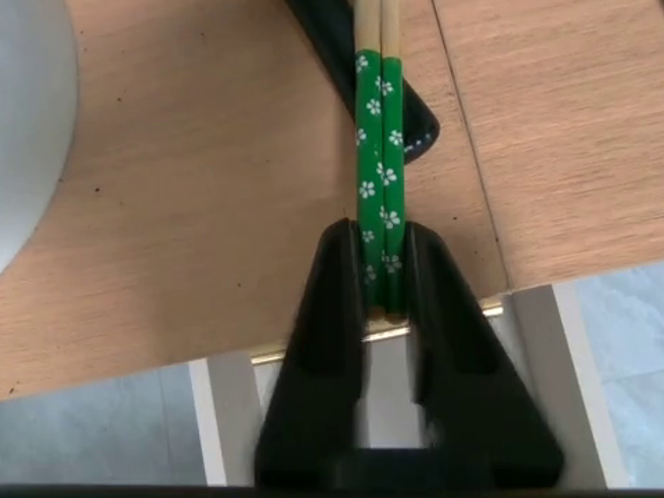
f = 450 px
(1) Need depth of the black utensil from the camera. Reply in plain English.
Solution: From where the picture was taken, the black utensil is about 0.127 m away.
